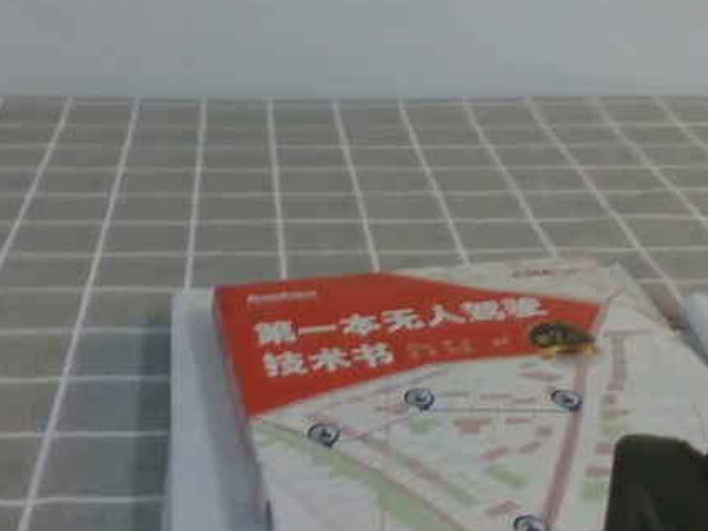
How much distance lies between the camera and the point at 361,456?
33.0cm

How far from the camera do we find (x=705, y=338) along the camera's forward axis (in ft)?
1.533

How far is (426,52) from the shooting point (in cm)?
73.8

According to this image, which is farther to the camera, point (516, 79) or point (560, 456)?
point (516, 79)

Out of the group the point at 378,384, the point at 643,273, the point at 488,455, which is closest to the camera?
the point at 488,455

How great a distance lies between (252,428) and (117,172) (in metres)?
0.324

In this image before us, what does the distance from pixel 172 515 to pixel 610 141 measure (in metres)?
0.459

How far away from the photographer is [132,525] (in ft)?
1.137

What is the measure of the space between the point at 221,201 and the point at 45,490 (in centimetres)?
26.1

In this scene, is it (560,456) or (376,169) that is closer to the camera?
(560,456)

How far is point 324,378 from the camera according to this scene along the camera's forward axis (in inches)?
14.59

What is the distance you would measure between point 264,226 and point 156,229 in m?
0.060

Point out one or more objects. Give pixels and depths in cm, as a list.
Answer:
- map-covered book [450, 451]: 33.2 cm

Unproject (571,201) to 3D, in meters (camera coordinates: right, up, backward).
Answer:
(0.127, 0.038, -0.603)

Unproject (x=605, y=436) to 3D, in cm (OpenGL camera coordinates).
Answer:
(8.4, -5.8, -34.3)

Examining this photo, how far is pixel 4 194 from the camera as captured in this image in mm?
591

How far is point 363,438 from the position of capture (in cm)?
33.8

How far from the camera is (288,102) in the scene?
74.5 cm
